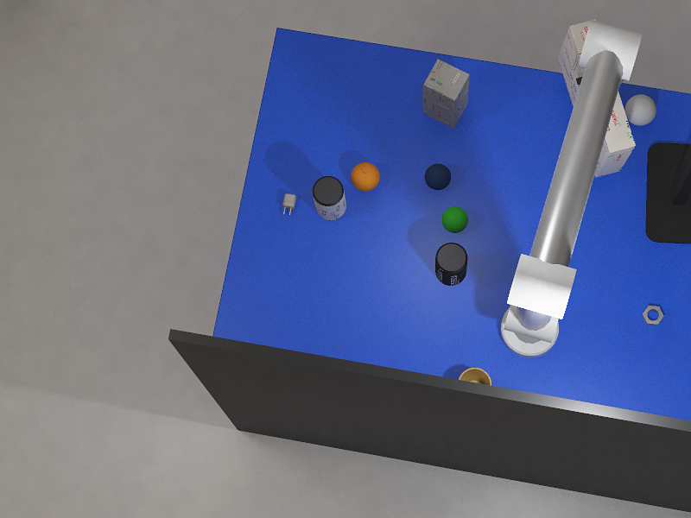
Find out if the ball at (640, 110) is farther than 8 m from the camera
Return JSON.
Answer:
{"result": false}
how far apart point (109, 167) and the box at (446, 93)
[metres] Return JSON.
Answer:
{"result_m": 1.31}
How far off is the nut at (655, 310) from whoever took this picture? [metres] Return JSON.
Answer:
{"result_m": 3.62}
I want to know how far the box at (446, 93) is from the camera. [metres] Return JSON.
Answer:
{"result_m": 3.57}
